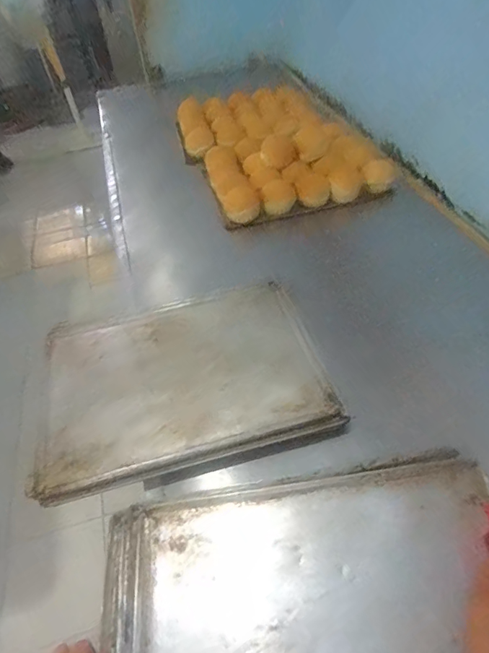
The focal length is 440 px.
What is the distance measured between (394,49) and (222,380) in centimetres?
117.3

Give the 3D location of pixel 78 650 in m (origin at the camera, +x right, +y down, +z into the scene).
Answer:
(-0.165, 0.323, 0.438)

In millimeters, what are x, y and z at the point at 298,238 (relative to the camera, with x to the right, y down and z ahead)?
(141, -228, 1133)

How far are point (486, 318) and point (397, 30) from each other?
891 millimetres

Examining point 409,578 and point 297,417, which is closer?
point 409,578

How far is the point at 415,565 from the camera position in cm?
50.5

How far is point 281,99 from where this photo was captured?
1522mm

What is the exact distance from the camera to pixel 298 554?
527 mm

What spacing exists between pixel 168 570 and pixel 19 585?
1203 mm

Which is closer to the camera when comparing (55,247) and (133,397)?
(133,397)

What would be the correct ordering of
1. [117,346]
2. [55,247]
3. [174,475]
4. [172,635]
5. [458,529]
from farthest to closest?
[55,247]
[117,346]
[174,475]
[458,529]
[172,635]

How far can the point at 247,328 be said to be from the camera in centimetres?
79.2

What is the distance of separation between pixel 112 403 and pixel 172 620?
1.065 feet

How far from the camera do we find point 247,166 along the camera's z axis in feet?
3.83

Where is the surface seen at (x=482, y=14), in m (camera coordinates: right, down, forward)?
(0.590, -0.771, 1.086)

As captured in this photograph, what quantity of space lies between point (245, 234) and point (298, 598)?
827 mm

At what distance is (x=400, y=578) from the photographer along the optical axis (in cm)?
49.7

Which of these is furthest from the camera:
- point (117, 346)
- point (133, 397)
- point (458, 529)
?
point (117, 346)

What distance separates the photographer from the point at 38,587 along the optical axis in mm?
1395

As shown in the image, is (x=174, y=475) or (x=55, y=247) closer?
(x=174, y=475)

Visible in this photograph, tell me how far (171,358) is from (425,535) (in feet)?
1.51

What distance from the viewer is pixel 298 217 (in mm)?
1126

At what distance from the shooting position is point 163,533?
554 millimetres
